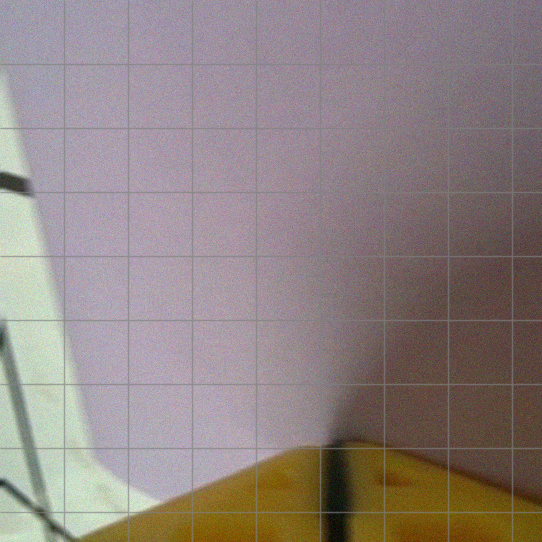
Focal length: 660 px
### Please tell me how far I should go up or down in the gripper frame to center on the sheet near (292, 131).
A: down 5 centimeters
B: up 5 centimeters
B

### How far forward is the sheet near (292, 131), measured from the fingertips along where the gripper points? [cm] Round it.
1 centimeter

